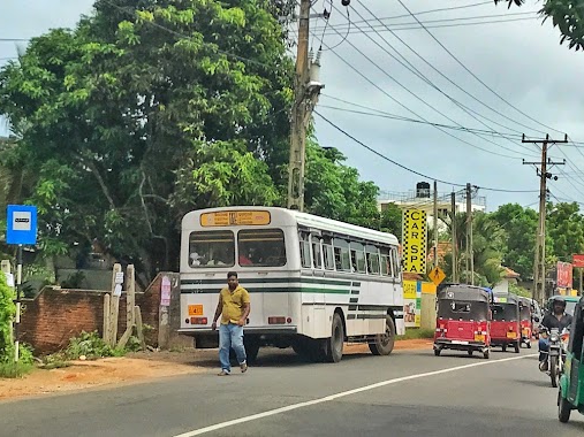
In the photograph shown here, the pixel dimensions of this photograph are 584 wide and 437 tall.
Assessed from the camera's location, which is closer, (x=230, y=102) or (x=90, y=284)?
(x=230, y=102)

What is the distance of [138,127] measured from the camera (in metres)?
31.5

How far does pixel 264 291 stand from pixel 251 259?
730 millimetres

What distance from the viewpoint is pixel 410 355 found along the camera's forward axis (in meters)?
28.7

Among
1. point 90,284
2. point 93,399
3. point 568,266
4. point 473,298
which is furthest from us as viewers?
point 568,266

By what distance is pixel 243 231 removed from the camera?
21.2 m

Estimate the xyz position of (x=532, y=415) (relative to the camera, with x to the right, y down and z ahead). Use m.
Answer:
(3.48, 2.86, 14.50)

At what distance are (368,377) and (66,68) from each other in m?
16.5

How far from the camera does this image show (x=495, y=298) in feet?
126

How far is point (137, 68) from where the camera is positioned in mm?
29821

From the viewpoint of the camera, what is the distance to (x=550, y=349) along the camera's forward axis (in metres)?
19.9

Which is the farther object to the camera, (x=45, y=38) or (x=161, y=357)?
(x=45, y=38)

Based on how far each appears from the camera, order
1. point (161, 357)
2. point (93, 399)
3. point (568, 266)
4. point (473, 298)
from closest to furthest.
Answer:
point (93, 399) < point (161, 357) < point (473, 298) < point (568, 266)

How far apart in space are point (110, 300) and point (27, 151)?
10.4m

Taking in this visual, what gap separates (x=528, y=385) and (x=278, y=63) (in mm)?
15878

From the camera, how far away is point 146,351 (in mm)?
23955

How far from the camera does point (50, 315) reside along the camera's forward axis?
24.3m

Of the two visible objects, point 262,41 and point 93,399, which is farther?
point 262,41

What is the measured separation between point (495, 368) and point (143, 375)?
32.0ft

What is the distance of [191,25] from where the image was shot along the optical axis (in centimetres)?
3055

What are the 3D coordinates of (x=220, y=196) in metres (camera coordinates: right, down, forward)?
(-2.05, -0.64, 28.67)

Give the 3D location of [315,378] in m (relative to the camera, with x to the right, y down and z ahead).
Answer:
(0.43, 2.97, 18.49)

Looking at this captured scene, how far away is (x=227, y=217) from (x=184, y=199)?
827 centimetres
